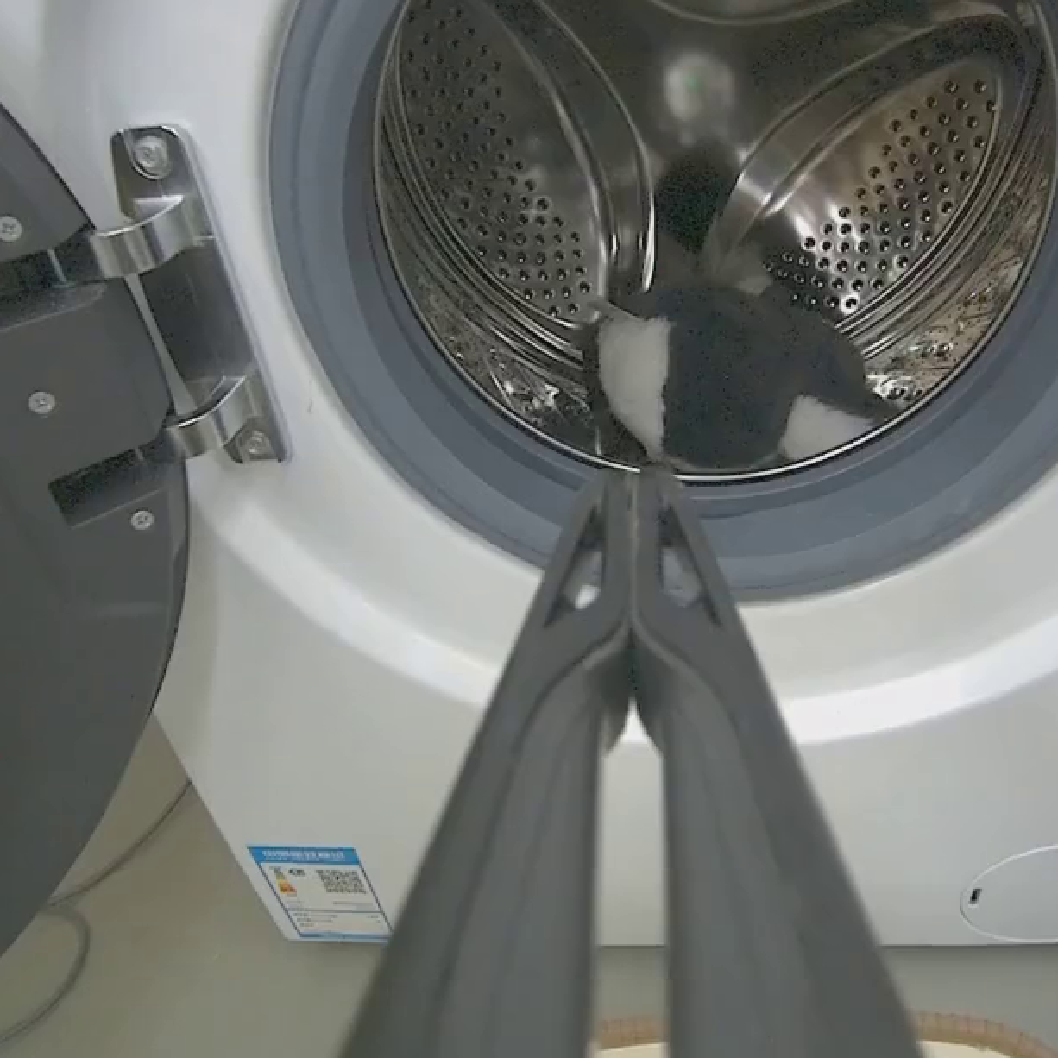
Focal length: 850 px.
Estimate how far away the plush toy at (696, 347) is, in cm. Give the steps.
True span ≈ 11.2 cm
Opposite edges: (610, 408), (782, 288)
Span in the image = √((782 - 610)² + (408 - 288)²) = 210 px
Distance = focal length · true span / span in the image = 850 · 11.2 / 210 = 45.3 cm
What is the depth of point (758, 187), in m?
0.387
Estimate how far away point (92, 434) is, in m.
0.292
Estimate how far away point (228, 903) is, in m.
0.626
